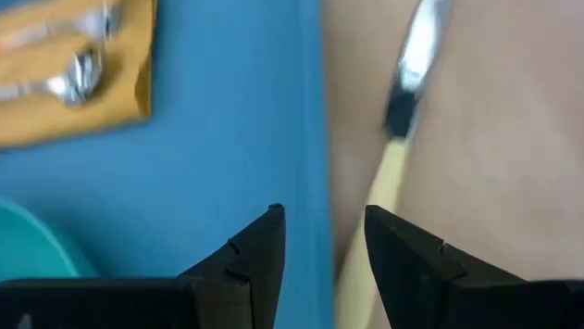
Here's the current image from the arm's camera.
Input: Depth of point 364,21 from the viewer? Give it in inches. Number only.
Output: 6.9
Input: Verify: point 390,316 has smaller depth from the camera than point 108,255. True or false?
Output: true
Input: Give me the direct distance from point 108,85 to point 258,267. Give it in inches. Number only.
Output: 7.9
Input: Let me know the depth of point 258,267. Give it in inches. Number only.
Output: 2.5
